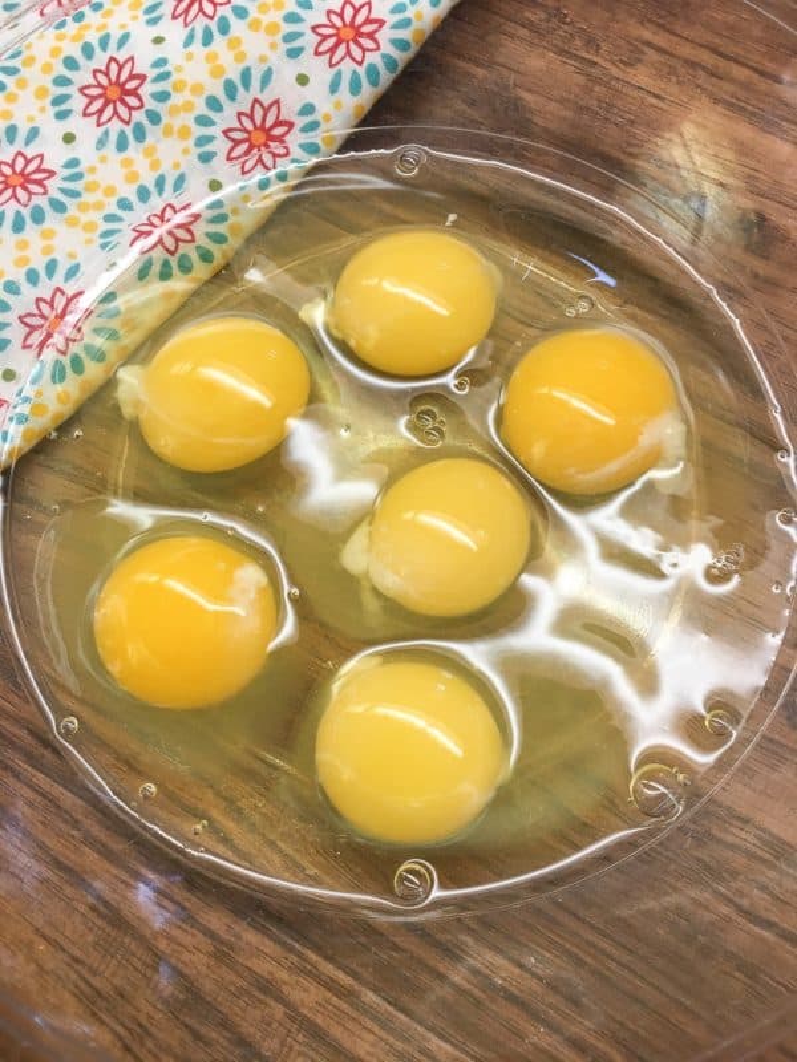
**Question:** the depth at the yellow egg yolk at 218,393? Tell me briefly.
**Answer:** Looks like 357 millimeters.

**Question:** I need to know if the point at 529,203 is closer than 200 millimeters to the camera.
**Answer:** no

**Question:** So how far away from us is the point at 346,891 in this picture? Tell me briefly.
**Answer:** Estimated at 366 millimeters.

